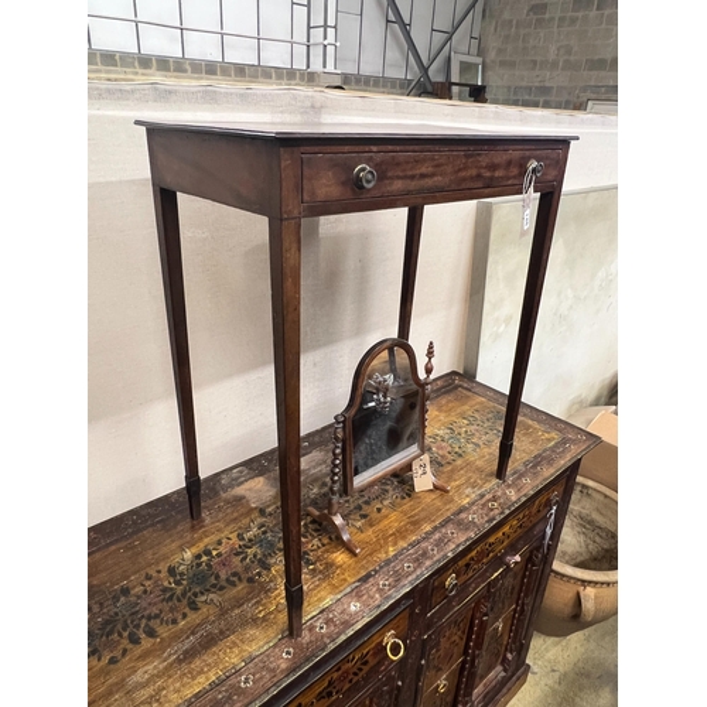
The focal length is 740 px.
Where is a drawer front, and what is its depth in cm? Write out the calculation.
Pixel: (419, 171)
Endpoints: (303, 180), (560, 163)
Size in pixels = √((560 − 303)² + (180 − 163)²) = 258 px
Actual size ≈ 40.1 cm
Distance = focal length × actual size ÷ size in pixels = 740 × 40.1 ÷ 258 = 115.0 cm
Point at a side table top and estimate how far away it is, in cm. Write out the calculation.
Pixel: (340, 129)
Endpoints: (136, 120), (577, 137)
Size in pixels = √((577 − 136)² + (137 − 120)²) = 441 px
Actual size ≈ 66.6 cm
Distance = focal length × actual size ÷ size in pixels = 740 × 66.6 ÷ 441 = 111.8 cm
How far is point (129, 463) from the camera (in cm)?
148.8
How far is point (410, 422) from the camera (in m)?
1.559
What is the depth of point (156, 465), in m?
1.535
